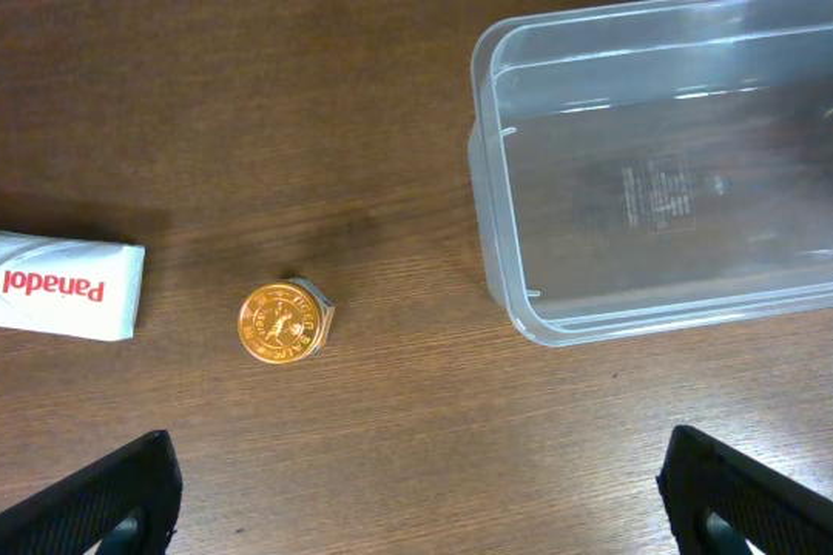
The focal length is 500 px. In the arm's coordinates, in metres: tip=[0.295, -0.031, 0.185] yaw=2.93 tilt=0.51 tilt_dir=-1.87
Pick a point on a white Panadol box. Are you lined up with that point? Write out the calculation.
White Panadol box: at (31, 284)
Going straight down, the gripper lands at: (409, 353)
Gap right in the image ≈ -0.192 m
Gap up in the image ≈ 0.037 m
Image right, in the arm's axes = (cos(yaw), sin(yaw)) = (cos(2.93), sin(2.93)) = (-0.978, 0.210)
Image up, in the arm's axes = (-sin(yaw), cos(yaw)) = (-0.210, -0.978)
Move = gap right * image right + gap up * image up = -0.192 * (-0.978, 0.210) + 0.037 * (-0.210, -0.978) = (0.180, -0.077) m
Target = tip + move = (0.295, -0.031) + (0.180, -0.077) = (0.475, -0.108) m
Distance to move = sqrt(0.180^2 + (-0.077)^2) = 0.196 m
Lined up (within 0.02 m)? 0.196 >= 0.02, so no
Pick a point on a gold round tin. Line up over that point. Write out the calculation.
Gold round tin: at (286, 322)
Going straight down, the gripper lands at: (409, 353)
Gap right in the image ≈ -0.059 m
Gap up in the image ≈ 0.020 m
Image right, in the arm's axes = (cos(yaw), sin(yaw)) = (cos(2.93), sin(2.93)) = (-0.978, 0.210)
Image up, in the arm's axes = (-sin(yaw), cos(yaw)) = (-0.210, -0.978)
Move = gap right * image right + gap up * image up = -0.059 * (-0.978, 0.210) + 0.020 * (-0.210, -0.978) = (0.054, -0.032) m
Target = tip + move = (0.295, -0.031) + (0.054, -0.032) = (0.349, -0.063) m
Distance to move = sqrt(0.054^2 + (-0.032)^2) = 0.063 m
Lined up already (within 0.02 m)? 0.063 >= 0.02, so no
